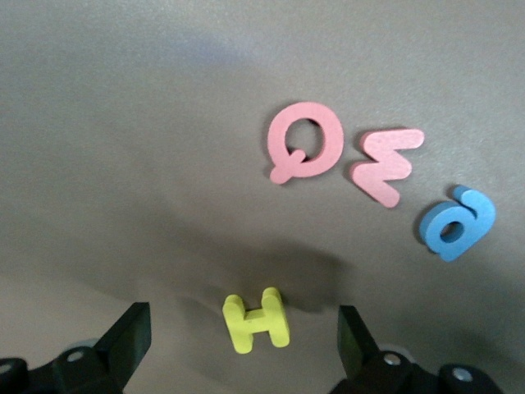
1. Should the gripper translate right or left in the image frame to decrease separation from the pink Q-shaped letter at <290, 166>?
right
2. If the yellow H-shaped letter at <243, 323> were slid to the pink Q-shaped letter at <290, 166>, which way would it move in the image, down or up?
up
